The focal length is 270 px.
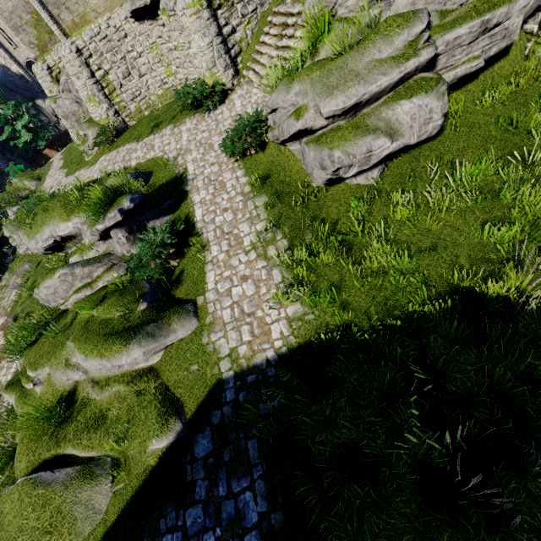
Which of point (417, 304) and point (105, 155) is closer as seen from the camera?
point (417, 304)

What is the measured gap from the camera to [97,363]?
5.96m

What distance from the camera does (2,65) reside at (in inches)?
1535

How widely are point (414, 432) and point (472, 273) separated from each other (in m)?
2.85

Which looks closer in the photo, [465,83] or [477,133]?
[477,133]

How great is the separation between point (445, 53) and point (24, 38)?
906 inches

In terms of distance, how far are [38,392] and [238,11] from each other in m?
16.1

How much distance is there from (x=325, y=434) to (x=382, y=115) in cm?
661

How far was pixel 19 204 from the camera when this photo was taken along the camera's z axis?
18.7 m

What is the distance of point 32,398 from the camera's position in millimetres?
7223

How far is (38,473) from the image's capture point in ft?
17.6

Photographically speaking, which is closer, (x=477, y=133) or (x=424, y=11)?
(x=424, y=11)

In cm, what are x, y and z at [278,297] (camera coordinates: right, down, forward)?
(18, 61, 596)

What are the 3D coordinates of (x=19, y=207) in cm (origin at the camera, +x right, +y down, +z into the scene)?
(-1721, -431, 1852)

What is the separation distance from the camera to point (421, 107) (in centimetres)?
584

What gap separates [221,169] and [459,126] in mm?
7260

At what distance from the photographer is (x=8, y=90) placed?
30.7m

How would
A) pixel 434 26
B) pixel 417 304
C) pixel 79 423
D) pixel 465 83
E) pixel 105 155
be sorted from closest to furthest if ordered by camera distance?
1. pixel 417 304
2. pixel 79 423
3. pixel 434 26
4. pixel 465 83
5. pixel 105 155

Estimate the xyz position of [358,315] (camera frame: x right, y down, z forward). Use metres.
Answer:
(1.73, 0.89, 5.31)

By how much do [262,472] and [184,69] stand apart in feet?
59.7

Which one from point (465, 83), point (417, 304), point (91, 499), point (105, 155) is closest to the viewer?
point (417, 304)

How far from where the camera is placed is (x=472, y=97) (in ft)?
24.5

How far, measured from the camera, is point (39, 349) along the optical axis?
7660 mm
